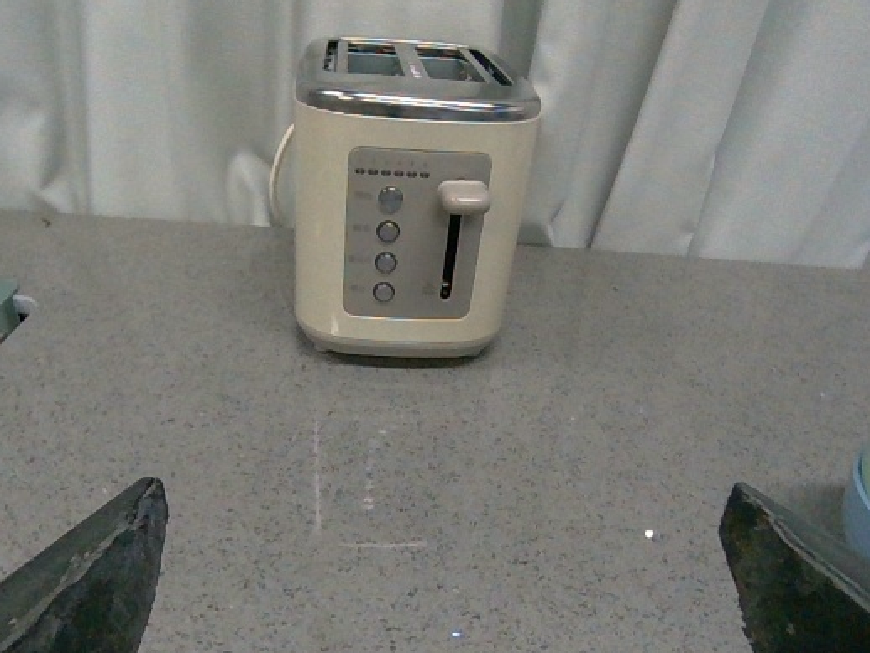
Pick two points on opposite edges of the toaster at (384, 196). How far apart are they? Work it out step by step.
Real span ≈ 14.2 cm
Endpoints: (296, 192), (521, 204)
Span in pixels = √((521 - 296)² + (204 - 192)²) = 225 px
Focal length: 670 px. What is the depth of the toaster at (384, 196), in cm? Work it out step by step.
Depth = focal length · real span / span in pixels = 670 · 14.2 / 225 = 42.3 cm
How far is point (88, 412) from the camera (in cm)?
42.5
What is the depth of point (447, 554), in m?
0.343
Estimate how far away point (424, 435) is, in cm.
42.5
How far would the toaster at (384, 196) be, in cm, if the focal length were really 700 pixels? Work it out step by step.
Depth = focal length · real span / span in pixels = 700 · 14.2 / 225 = 44.2 cm
